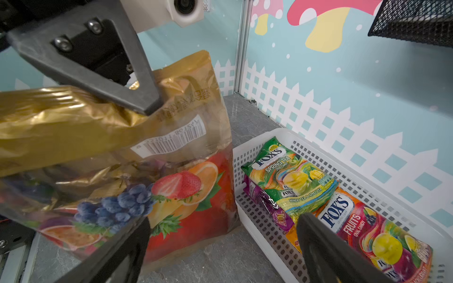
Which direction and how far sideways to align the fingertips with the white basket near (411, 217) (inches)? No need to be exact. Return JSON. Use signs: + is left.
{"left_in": -13}
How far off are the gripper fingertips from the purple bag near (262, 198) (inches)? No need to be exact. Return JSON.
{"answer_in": 11}
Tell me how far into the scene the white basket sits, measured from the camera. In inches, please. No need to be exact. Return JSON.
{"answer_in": 11}
